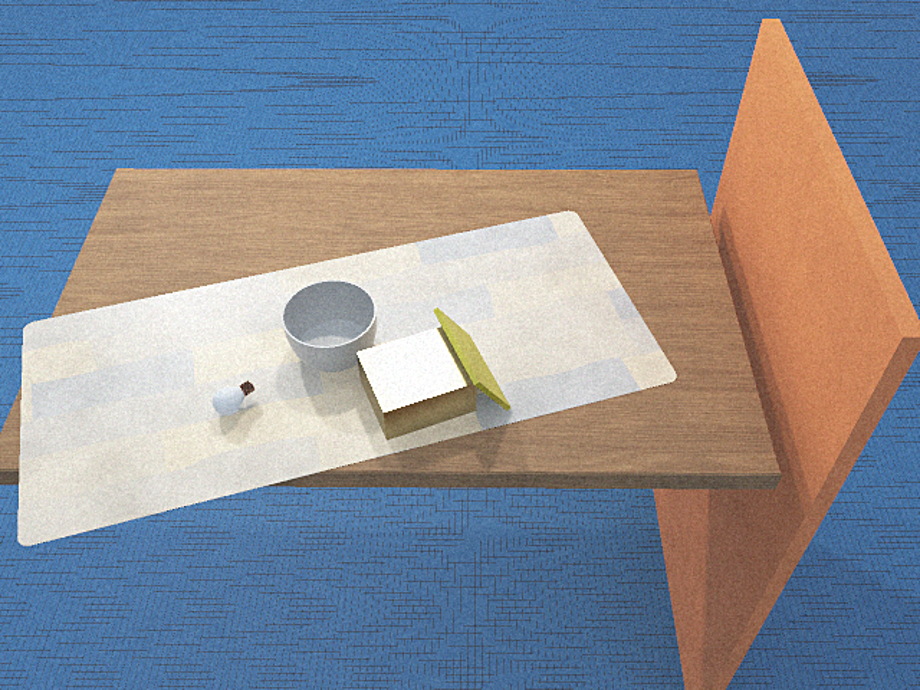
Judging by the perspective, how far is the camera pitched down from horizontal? 48 degrees
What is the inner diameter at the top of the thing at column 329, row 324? 10.0 centimeters
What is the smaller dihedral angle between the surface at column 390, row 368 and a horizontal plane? 0 degrees
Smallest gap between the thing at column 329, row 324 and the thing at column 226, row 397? 5.7 centimeters
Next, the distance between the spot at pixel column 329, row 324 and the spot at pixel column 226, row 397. 16.1 centimeters
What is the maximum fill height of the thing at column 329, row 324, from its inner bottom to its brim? 5.2 centimeters
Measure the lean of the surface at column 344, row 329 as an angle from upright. 90 degrees
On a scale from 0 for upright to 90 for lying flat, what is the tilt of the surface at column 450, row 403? 0 degrees
